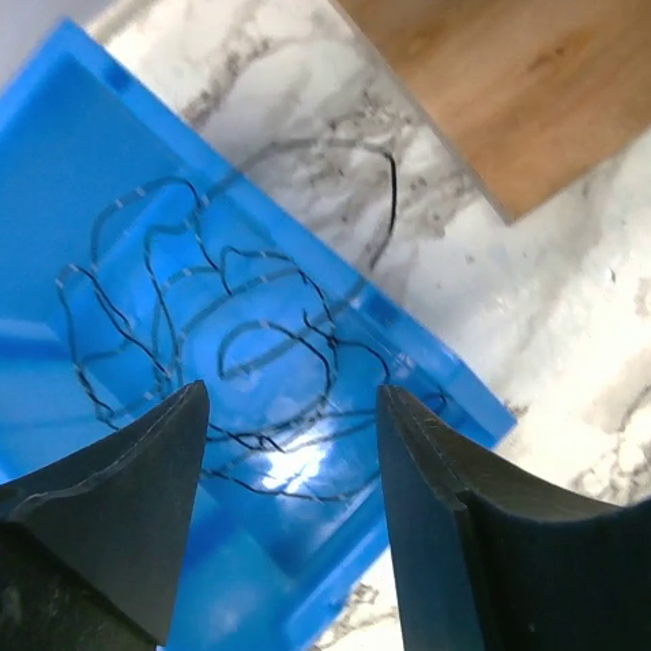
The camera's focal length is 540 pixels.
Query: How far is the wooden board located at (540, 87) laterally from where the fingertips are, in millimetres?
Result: 120 millimetres right
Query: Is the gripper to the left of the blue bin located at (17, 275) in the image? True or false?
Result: false
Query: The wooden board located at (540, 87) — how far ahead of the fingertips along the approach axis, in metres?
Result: 0.190 metres
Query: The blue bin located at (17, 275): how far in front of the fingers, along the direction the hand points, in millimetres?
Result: 113 millimetres
